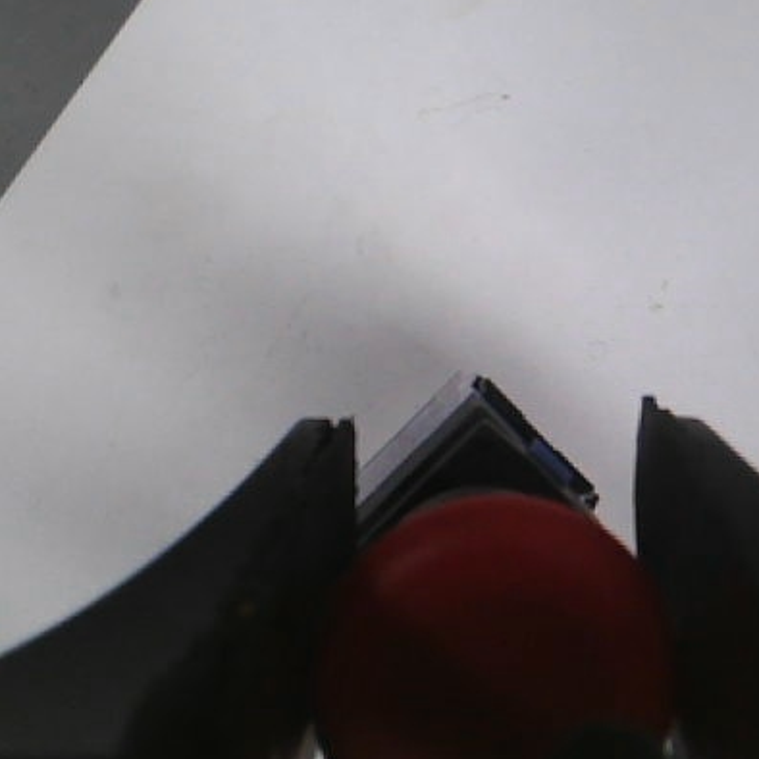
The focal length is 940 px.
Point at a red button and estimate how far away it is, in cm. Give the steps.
Pixel: (496, 627)
Endpoints: (334, 630), (661, 630)
Span in pixels = 661 − 334 = 327 px
True span ≈ 3.6 cm
Depth = focal length × true span / span in pixels = 940 × 3.6 / 327 = 10.3 cm
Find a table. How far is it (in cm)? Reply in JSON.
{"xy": [644, 135], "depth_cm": 25.8}
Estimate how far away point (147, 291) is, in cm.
24.0
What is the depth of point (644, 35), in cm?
25.8
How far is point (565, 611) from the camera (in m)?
0.10
